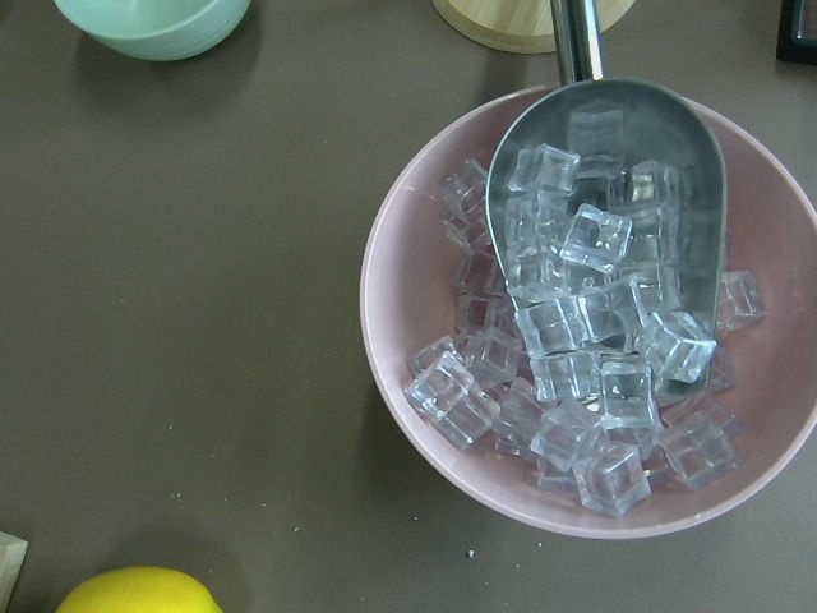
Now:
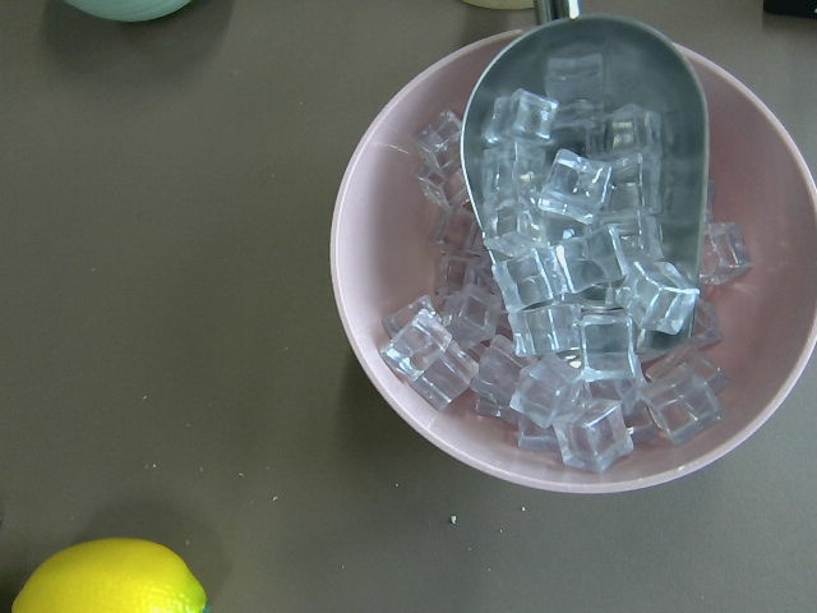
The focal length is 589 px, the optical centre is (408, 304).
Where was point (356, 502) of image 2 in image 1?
[376, 535]
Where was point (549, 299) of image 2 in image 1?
[570, 348]
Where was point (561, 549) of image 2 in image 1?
[576, 586]
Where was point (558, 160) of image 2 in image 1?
[581, 213]
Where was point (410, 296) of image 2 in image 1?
[432, 336]
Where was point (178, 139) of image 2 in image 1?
[206, 175]
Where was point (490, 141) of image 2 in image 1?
[513, 190]
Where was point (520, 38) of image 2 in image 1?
[545, 98]
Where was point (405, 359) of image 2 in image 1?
[428, 399]
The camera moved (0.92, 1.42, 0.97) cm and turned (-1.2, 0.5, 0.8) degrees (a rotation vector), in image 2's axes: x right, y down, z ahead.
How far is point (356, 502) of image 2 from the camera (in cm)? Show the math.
In image 1: (376, 535)
Lens distortion: small
Corrected for the turn = (376, 535) rotated by (1.2, -0.5, -0.8) degrees = (374, 521)
Shift in y = 521 - 502 = 19 px
Pixels from centre = 521 - 304 = 217 px
Depth = (focal length · move down - pixels from centre · move ahead) / shift = (589 · 1.42 - 217 · 0.97) / 19 = (836.38 - 210.49) / 19 = 625.89 / 19 = 32.9 cm
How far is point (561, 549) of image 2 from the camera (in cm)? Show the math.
In image 1: (576, 586)
Lens distortion: small
Corrected for the turn = (576, 586) rotated by (1.2, -0.5, -0.8) degrees = (573, 568)
Shift in y = 568 - 549 = 19 px
Pixels from centre = 568 - 304 = 264 px
Depth = (focal length · move down - pixels from centre · move ahead) / shift = (589 · 1.42 - 264 · 0.97) / 19 = (836.38 - 256.08) / 19 = 580.3 / 19 = 30.5 cm
